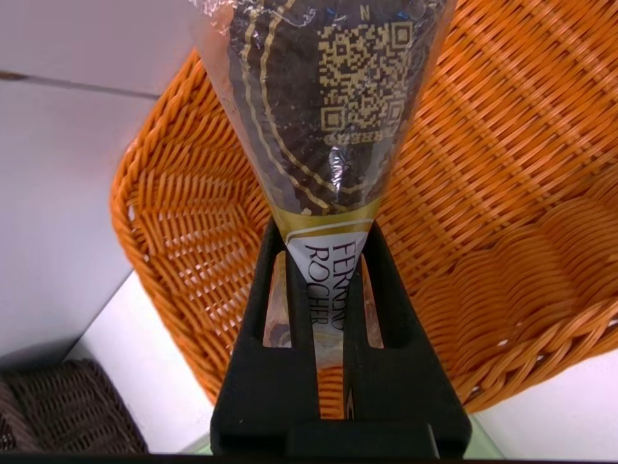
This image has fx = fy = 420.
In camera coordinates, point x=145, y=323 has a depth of 390mm.
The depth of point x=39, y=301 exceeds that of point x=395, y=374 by 254mm.
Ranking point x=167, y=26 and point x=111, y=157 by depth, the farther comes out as point x=111, y=157.
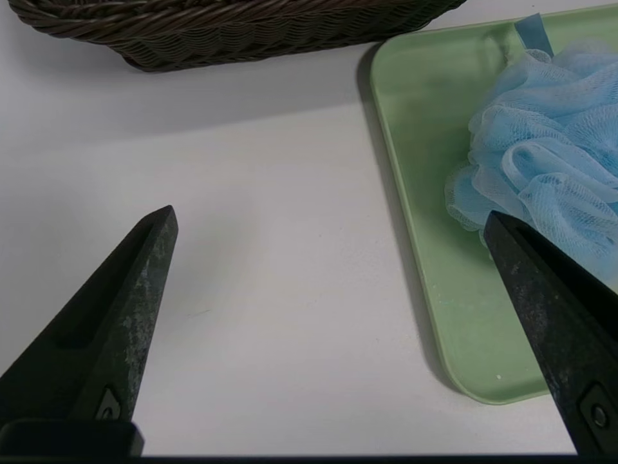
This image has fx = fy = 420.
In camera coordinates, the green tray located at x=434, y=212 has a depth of 298mm.
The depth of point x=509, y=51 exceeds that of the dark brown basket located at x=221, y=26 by 111mm.
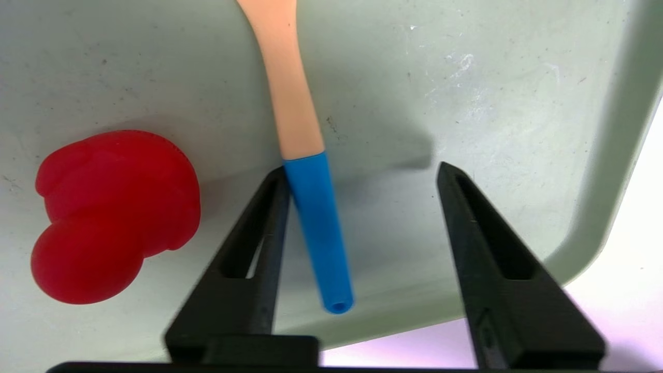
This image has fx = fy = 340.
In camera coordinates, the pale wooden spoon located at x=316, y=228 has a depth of 120mm.
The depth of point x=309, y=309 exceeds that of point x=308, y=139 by 67mm.
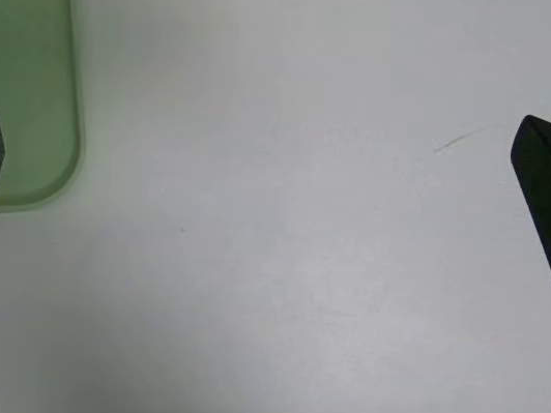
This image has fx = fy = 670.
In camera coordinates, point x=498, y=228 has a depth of 391mm.
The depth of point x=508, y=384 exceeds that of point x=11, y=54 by 62mm.
